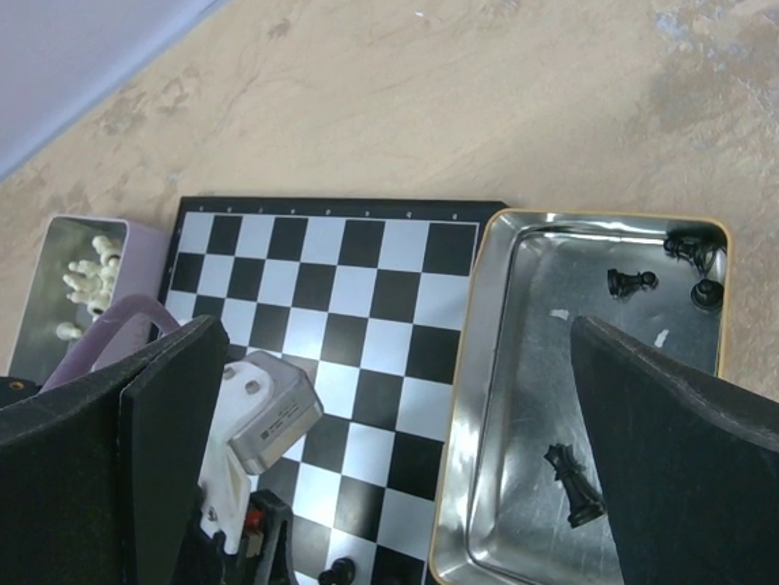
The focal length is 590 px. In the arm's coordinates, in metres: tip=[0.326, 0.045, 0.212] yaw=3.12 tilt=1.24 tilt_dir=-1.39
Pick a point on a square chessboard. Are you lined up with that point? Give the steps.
Square chessboard: at (329, 279)
Spot straight below the gripper: (585, 389)
Gap right in the picture ≈ -0.156 m
Gap up in the picture ≈ 0.077 m
Picture right, in the arm's axes = (cos(yaw), sin(yaw)) = (cos(3.12), sin(3.12)) = (-1.000, 0.022)
Picture up, in the arm's axes = (-sin(yaw), cos(yaw)) = (-0.022, -1.000)
Move = gap right × picture right + gap up × picture up = -0.156 × (-1.000, 0.022) + 0.077 × (-0.022, -1.000) = (0.154, -0.080) m
Target = tip + move = (0.326, 0.045) + (0.154, -0.080) = (0.480, -0.035) m
Distance to move = √(0.154² + (-0.080)²) = 0.174 m
Lined up (within 0.02 m)? 0.174 ≥ 0.02, so no
